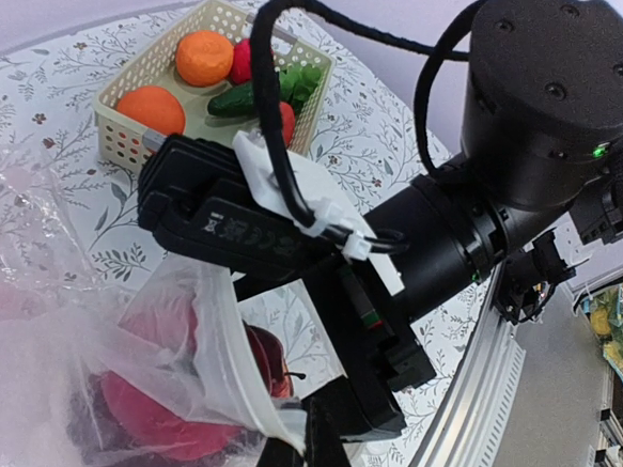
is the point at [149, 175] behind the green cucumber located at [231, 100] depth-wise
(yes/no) No
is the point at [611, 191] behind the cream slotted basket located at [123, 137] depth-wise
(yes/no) No
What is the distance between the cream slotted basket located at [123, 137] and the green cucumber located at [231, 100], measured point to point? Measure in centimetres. ~15.2 cm
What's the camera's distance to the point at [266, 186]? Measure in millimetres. ~95 mm
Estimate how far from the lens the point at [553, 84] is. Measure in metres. ~0.077 m
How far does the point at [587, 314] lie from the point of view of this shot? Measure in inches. ~28.4 in
